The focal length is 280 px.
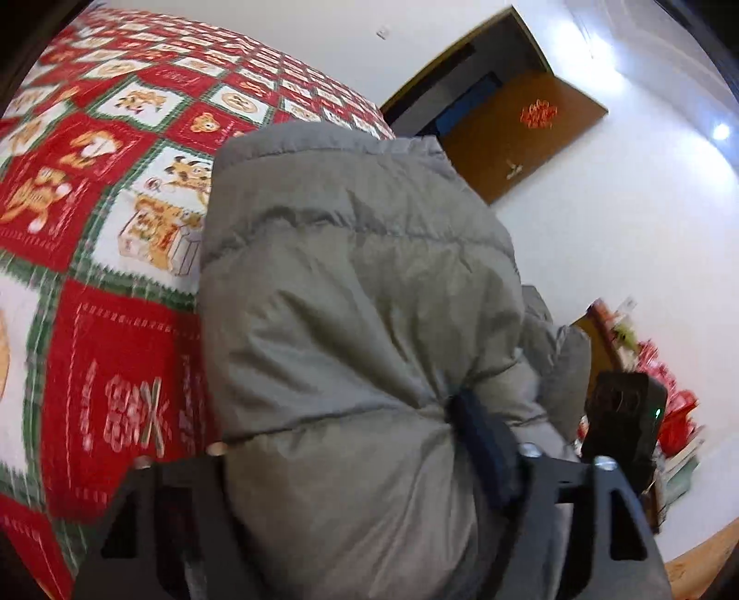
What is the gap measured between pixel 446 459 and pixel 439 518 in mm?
20

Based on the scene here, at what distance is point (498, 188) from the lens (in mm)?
1894

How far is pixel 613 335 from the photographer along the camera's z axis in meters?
0.903

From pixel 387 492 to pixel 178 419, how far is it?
8.3 cm

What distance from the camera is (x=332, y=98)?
21.45 inches

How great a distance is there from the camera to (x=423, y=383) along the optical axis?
0.296 feet

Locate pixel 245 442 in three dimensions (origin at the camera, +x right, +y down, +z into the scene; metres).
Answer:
(-0.034, 0.034, 0.066)

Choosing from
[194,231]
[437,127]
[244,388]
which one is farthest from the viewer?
[437,127]

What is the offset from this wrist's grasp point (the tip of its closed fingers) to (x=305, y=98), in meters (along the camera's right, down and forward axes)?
(-0.130, -0.465, 0.294)

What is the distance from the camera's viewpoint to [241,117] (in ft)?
0.749

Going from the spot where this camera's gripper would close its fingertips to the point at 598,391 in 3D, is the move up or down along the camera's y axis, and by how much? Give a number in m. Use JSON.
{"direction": "down", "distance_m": 0.037}

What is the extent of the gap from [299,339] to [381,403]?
3.0 cm

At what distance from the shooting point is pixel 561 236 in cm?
155.7

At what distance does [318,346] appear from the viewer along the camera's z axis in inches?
3.20

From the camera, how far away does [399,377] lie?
0.086 m

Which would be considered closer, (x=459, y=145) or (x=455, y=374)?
(x=455, y=374)

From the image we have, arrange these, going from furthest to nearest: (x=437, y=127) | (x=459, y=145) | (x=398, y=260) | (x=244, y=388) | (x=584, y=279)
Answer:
1. (x=437, y=127)
2. (x=459, y=145)
3. (x=584, y=279)
4. (x=398, y=260)
5. (x=244, y=388)

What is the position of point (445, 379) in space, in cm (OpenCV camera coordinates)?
(2.5, 2.1, 9.4)

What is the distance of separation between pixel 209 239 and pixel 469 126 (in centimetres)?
282.8

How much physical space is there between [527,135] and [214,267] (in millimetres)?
2521

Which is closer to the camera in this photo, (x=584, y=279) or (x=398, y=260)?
(x=398, y=260)

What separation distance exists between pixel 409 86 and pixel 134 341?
2.429 m

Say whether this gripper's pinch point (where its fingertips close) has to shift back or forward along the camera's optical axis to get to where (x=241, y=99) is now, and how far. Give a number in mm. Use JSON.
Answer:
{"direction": "forward", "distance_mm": 116}

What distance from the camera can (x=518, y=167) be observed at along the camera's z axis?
176.1 centimetres

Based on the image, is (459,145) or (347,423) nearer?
(347,423)

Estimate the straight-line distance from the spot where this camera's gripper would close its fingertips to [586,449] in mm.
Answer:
221

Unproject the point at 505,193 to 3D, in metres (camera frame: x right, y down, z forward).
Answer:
(1.043, -0.977, 1.902)
